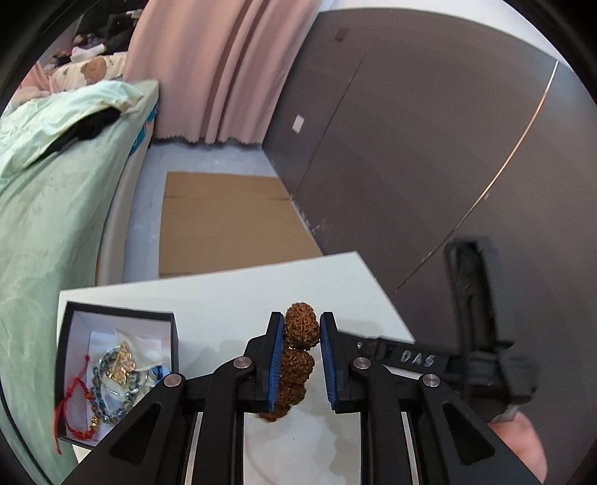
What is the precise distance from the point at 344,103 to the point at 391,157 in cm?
39.0

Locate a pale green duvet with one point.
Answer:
(49,209)

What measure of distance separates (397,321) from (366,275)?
88 mm

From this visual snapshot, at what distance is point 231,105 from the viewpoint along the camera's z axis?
45.31 inches

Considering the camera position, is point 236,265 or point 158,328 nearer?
point 158,328

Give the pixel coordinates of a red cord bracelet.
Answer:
[76,407]

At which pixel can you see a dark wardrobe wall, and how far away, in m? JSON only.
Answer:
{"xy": [410, 149], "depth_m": 0.606}

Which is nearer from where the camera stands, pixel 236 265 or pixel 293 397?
pixel 293 397

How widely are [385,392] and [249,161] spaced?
5.035 feet

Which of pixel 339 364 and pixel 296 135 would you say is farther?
pixel 296 135

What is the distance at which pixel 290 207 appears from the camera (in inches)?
46.91

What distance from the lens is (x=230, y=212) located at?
1000mm

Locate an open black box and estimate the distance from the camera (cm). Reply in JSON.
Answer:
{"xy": [118, 317], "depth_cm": 13.9}

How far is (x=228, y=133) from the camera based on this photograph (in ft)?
4.387

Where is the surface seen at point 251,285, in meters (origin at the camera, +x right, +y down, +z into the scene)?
(-0.058, 0.031, 0.269)

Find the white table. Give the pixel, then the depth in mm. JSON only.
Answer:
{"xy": [224, 294], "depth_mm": 247}

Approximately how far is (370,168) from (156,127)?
1297 millimetres

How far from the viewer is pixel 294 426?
17.8 cm

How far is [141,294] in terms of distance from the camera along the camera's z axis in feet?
0.666

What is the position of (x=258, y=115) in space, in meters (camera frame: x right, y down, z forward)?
(-0.275, -0.945, 1.283)

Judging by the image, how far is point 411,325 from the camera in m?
0.652

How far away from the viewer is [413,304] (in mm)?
646
